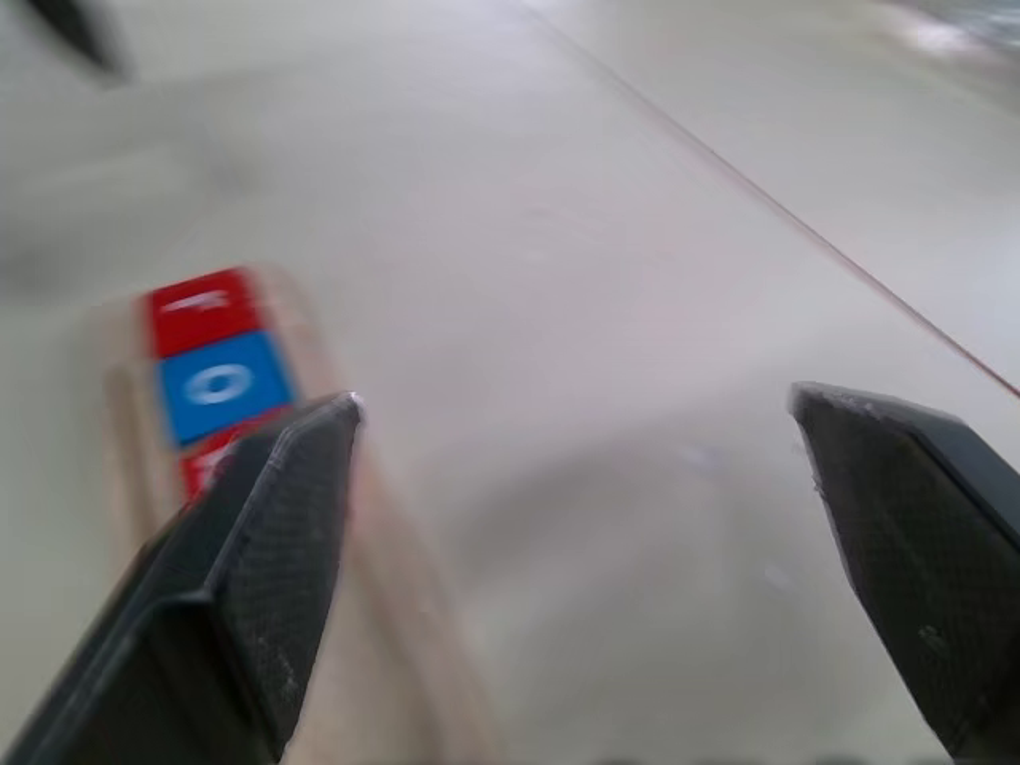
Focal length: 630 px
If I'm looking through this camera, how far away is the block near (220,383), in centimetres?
about 16.8 cm
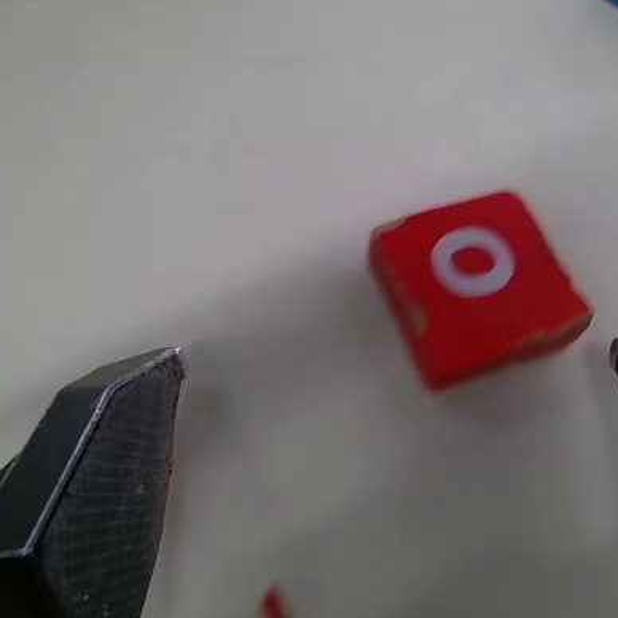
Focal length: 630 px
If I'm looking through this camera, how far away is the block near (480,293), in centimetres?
about 11.0 cm
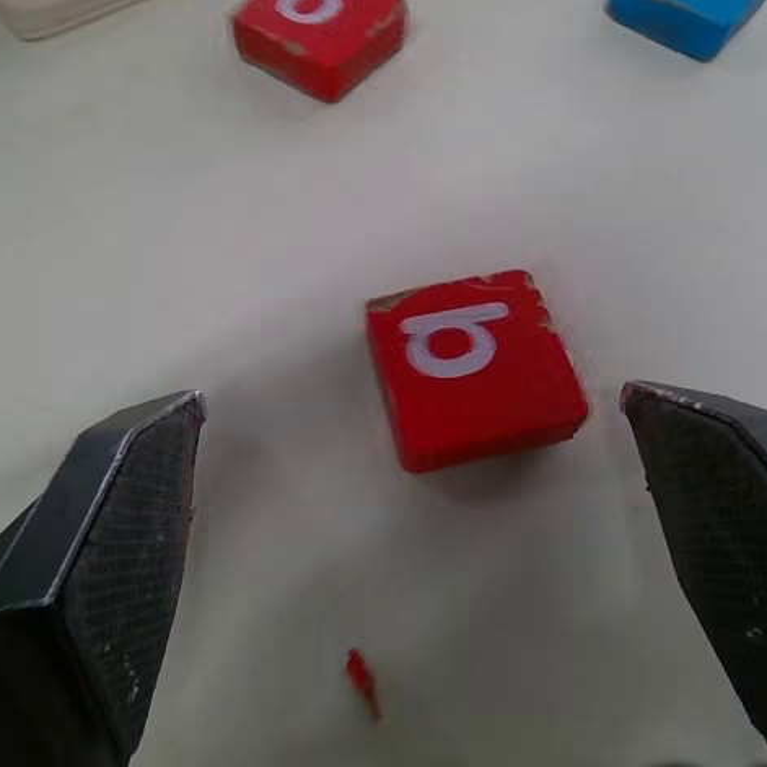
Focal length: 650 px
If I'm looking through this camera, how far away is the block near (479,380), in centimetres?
about 10.2 cm
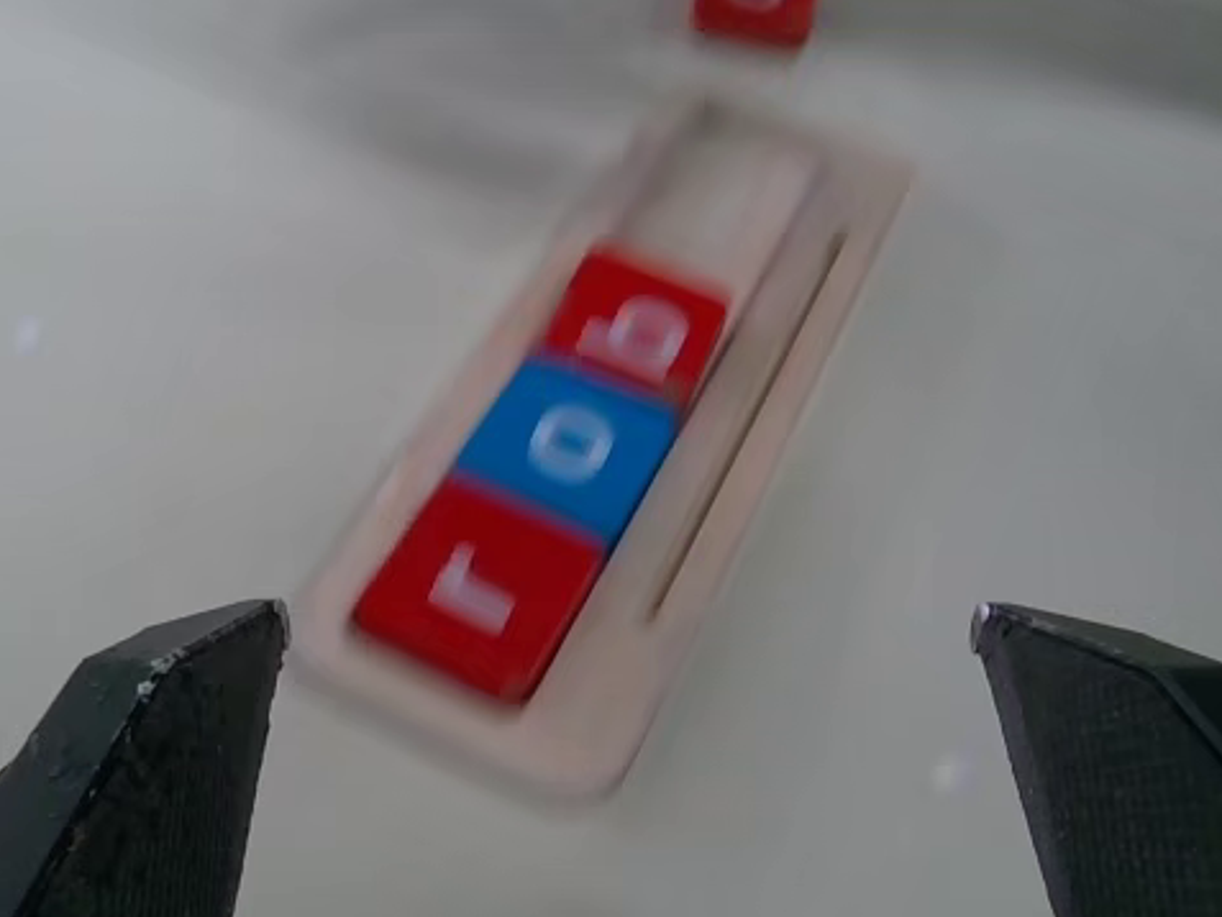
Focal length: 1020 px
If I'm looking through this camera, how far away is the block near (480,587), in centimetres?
about 16.7 cm
